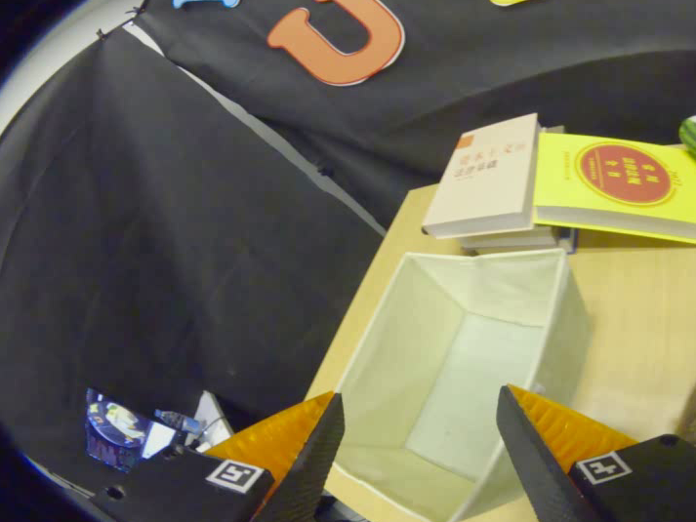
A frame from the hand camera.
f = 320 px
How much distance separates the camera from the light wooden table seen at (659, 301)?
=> about 22.4 centimeters
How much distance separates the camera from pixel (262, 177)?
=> about 95.6 centimeters
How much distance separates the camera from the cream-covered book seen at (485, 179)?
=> about 42.0 centimeters
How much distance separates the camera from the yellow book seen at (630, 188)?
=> about 25.6 centimeters
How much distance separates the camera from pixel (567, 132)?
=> about 47.4 centimeters
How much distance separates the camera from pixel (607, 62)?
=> about 29.1 centimeters
